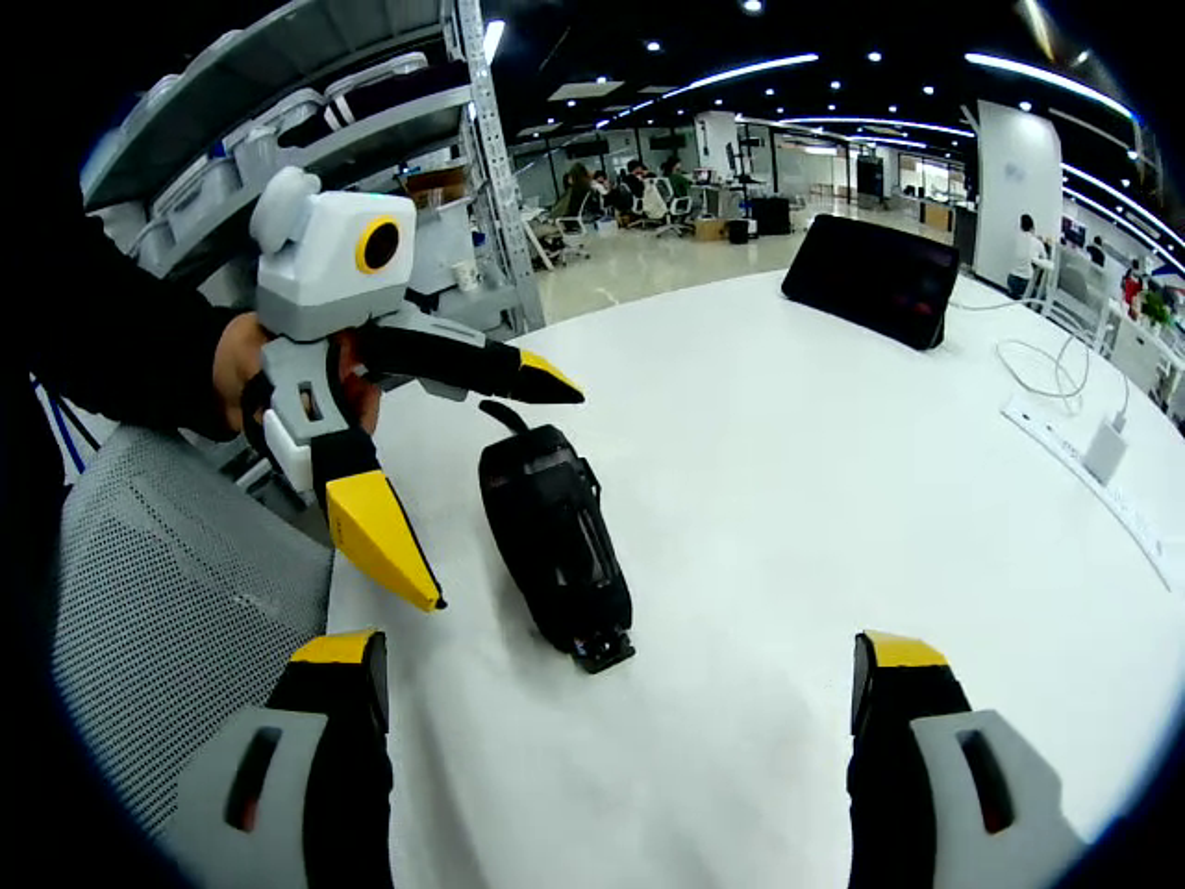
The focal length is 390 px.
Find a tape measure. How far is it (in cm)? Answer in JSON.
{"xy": [558, 547], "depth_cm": 14.6}
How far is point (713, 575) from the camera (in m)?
0.19
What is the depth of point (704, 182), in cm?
422.2
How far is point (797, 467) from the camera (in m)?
0.24
